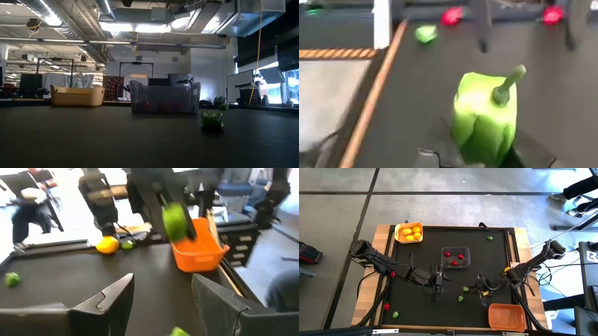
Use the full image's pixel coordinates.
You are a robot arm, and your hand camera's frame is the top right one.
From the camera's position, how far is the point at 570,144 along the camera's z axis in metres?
0.369

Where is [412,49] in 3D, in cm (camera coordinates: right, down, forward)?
(-7.0, -6.8, 56.2)

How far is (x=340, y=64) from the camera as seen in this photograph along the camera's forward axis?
540 millimetres

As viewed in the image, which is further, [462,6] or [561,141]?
[462,6]

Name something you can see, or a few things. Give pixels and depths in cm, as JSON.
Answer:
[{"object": "green pepper", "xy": [486, 117], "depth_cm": 8.5}]

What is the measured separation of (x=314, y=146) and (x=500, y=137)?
1.251ft

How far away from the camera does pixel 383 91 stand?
0.479 meters

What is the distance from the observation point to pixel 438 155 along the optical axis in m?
0.077

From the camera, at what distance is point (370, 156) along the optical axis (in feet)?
1.260

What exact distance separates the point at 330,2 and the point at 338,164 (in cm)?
43.8

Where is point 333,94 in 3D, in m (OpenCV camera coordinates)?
(-0.191, 0.018, 0.479)

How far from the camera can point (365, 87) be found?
485mm

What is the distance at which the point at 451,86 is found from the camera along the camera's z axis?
47.2 cm

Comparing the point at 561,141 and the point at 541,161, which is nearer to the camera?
the point at 541,161

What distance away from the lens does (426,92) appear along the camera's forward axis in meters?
0.467

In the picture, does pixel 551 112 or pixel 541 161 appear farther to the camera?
pixel 551 112

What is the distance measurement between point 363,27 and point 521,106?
1.305 feet

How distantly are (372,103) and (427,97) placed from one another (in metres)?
0.088
